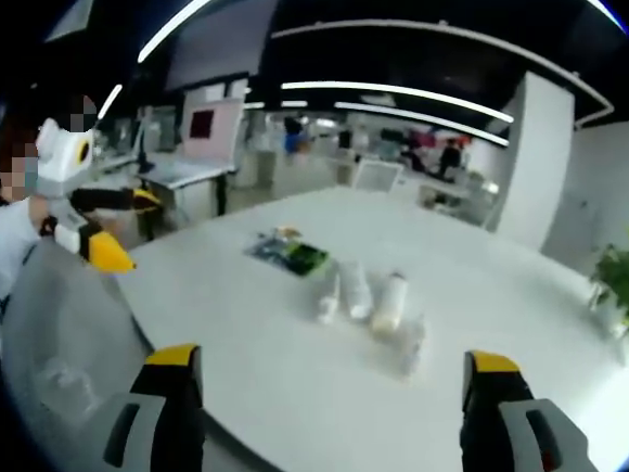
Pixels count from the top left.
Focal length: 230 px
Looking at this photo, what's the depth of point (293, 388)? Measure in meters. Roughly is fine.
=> I'd say 0.23 meters.
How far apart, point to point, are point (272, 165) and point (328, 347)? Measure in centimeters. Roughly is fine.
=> Roughly 357 centimeters.
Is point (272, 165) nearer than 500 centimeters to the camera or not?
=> Yes.
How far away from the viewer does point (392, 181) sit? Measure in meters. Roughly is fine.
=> Approximately 2.00 meters.
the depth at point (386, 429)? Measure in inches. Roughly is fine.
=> Maybe 7 inches.
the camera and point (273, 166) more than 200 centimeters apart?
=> Yes.
